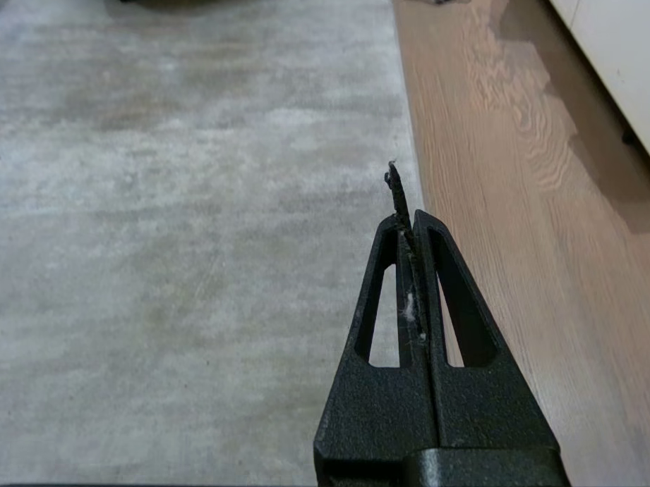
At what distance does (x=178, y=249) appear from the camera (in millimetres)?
985

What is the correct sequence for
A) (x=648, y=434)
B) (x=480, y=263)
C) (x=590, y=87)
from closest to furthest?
(x=648, y=434)
(x=480, y=263)
(x=590, y=87)

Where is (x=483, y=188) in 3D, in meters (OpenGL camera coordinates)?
(0.359, 0.125, -1.003)

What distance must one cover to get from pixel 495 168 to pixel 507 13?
0.778 meters

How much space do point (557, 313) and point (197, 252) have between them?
28.20 inches

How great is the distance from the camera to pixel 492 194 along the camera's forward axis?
0.988 metres

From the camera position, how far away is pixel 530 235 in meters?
0.908

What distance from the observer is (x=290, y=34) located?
1492mm

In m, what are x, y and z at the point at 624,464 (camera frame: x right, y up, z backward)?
(0.446, -0.331, -0.628)

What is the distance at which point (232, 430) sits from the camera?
73.7 cm

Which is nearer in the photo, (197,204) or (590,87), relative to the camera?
(197,204)

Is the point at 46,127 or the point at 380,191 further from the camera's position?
the point at 46,127

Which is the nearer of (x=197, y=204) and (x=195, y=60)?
(x=197, y=204)

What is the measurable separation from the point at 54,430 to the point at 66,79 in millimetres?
1074

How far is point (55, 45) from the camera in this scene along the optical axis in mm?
1571

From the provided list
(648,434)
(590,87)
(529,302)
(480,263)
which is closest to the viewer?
(648,434)

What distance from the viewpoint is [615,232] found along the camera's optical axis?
88.6 centimetres

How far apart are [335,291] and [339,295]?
0.014 metres

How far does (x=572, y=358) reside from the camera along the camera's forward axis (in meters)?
0.737

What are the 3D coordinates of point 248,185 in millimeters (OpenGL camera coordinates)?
(-174, 135, -1079)

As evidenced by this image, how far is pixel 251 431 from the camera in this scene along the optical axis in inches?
28.76

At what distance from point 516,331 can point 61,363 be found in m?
0.814

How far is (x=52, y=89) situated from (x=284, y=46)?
26.93 inches
